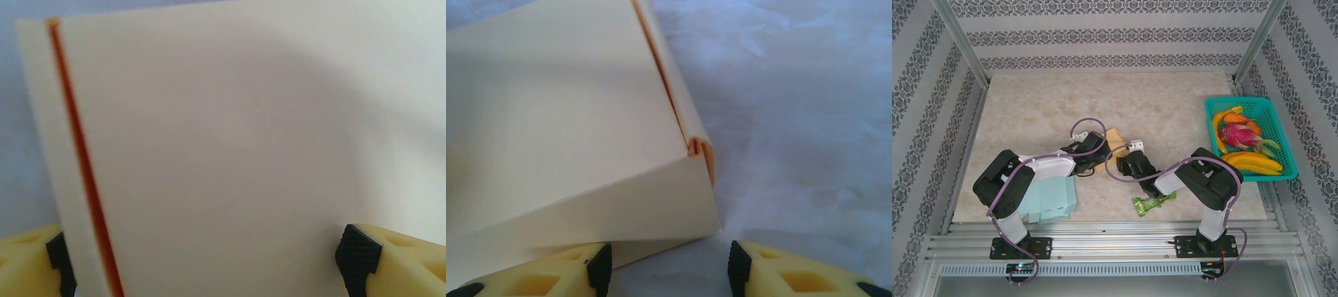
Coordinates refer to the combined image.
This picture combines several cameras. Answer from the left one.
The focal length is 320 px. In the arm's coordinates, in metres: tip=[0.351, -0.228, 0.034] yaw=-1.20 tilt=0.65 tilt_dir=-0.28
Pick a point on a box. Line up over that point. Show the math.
Box: at (265, 145)
Spot straight below the gripper: (212, 241)
Error right in the picture ~ 0.014 m
Error up in the picture ~ 0.028 m
Picture right, in the arm's axes = (cos(yaw), sin(yaw)) = (cos(-1.20), sin(-1.20)) = (0.362, -0.932)
Picture up, in the arm's axes = (-sin(yaw), cos(yaw)) = (0.932, 0.362)
Move = error right * picture right + error up * picture up = 0.014 * (0.362, -0.932) + 0.028 * (0.932, 0.362) = (0.031, -0.003) m
Target = tip + move = (0.351, -0.228) + (0.031, -0.003) = (0.382, -0.231) m
Length of the move = sqrt(0.031**2 + (-0.003)**2) = 0.031 m
Lined up already (within 0.02 m)? 0.031 >= 0.02, so no
